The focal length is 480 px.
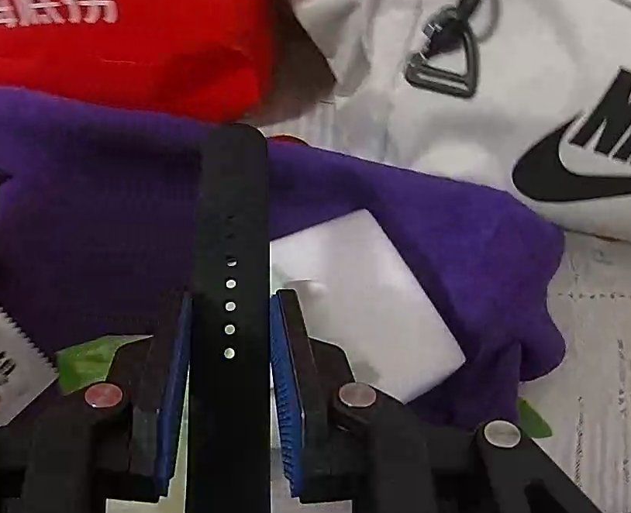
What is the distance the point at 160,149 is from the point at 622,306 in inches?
10.35

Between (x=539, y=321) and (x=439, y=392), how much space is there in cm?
5.0

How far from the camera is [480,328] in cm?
18.4

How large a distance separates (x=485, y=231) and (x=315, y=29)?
130mm

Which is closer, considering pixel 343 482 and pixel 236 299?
pixel 343 482

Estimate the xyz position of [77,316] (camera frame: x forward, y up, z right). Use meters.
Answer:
(0.199, -0.031, -0.107)

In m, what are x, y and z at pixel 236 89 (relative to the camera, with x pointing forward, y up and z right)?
(0.238, 0.088, -0.041)

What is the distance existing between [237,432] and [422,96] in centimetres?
15.8

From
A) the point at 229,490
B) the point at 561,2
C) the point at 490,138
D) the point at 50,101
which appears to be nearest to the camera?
the point at 229,490

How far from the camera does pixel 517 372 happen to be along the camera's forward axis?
0.562 ft

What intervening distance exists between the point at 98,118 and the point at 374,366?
0.593 feet

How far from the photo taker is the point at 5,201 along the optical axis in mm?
226

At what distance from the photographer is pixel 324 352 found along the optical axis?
10.4cm

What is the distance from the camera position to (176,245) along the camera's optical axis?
0.727ft

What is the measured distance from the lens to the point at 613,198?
207 millimetres

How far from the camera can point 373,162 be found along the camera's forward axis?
21.8 centimetres

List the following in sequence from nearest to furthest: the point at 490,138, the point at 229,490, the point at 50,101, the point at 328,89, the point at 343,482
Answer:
the point at 343,482, the point at 229,490, the point at 490,138, the point at 50,101, the point at 328,89

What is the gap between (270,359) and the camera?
0.391 ft

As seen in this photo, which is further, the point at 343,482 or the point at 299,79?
the point at 299,79

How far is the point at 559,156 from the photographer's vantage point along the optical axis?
197 mm

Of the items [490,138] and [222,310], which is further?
[490,138]

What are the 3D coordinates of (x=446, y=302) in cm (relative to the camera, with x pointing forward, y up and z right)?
(19.9, -2.1, 5.6)

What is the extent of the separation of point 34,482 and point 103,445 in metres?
0.016
